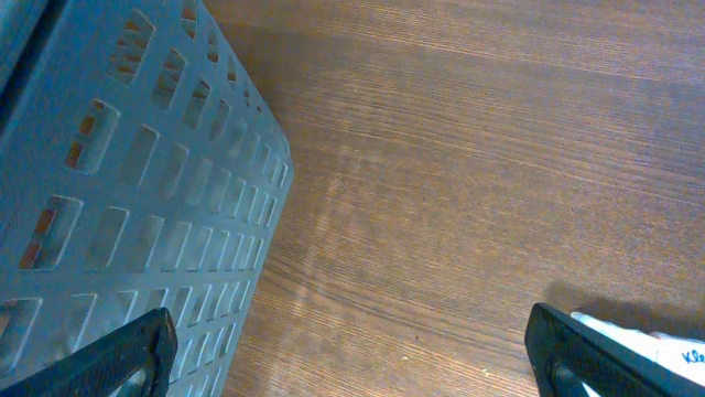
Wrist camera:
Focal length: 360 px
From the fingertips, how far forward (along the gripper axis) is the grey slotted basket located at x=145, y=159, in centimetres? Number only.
7.8
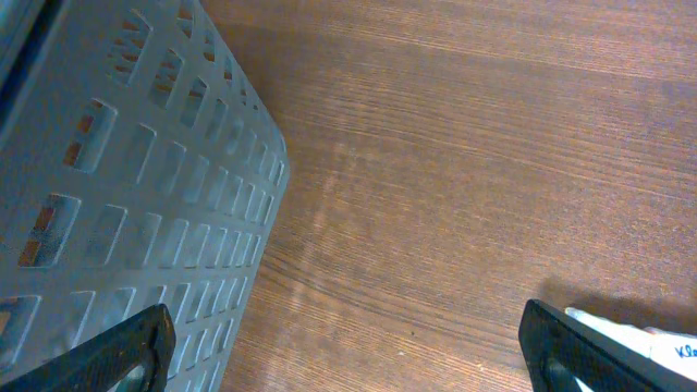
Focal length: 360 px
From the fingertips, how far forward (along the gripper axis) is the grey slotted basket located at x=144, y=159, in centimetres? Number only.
7.7
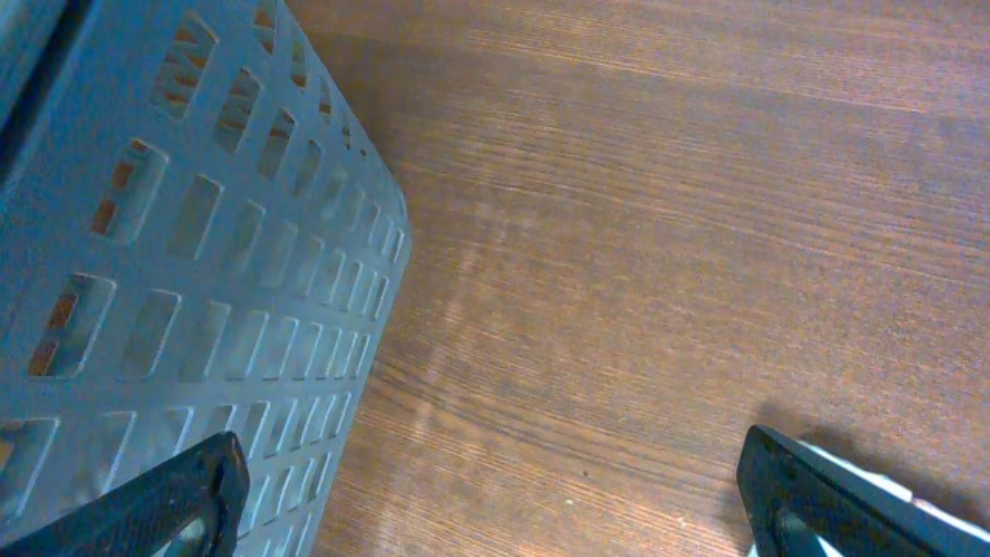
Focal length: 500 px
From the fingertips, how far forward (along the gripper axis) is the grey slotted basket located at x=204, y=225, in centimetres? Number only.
7.8
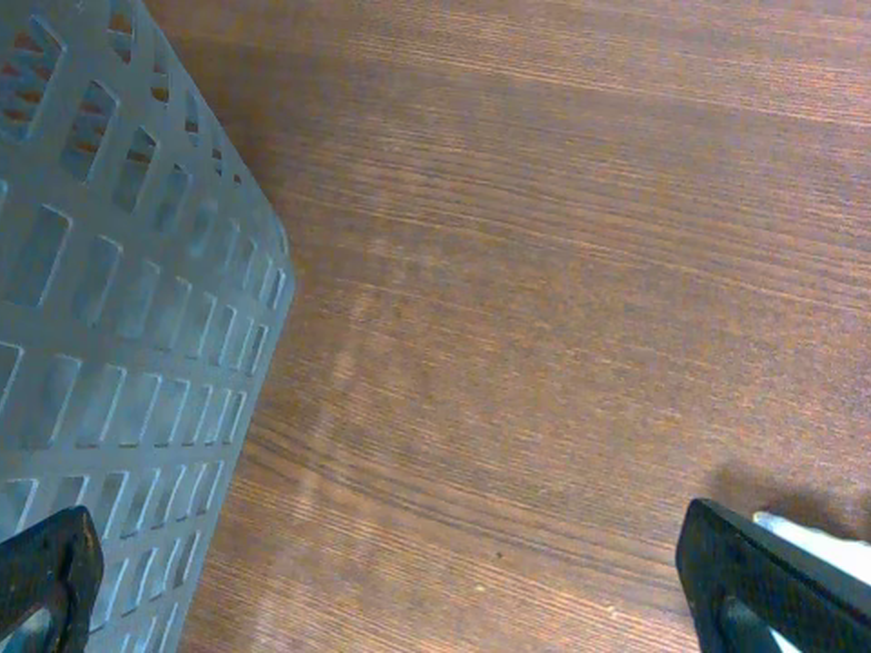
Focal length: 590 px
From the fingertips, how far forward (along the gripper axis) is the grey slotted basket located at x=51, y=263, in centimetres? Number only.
7.7
